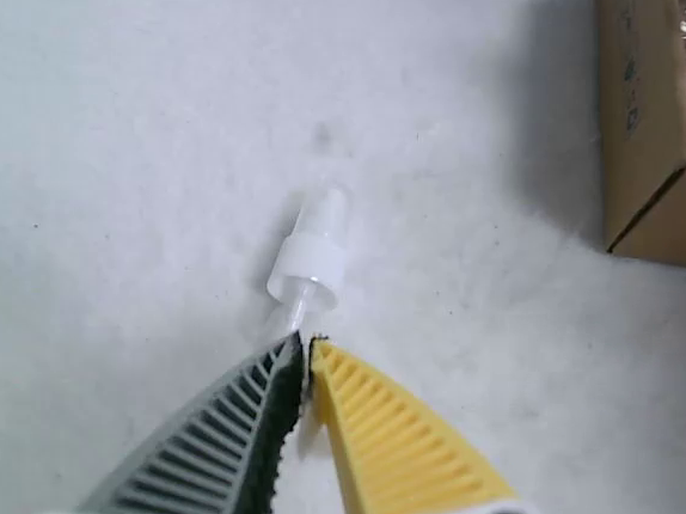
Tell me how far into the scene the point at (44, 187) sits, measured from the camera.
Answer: Approx. 201mm.
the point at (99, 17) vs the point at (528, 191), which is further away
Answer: The point at (99, 17).
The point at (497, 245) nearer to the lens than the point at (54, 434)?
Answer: No.
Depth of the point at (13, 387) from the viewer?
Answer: Approx. 166mm.
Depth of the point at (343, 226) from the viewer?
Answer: Approx. 184mm.
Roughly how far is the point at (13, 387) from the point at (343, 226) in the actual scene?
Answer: Approx. 115mm.
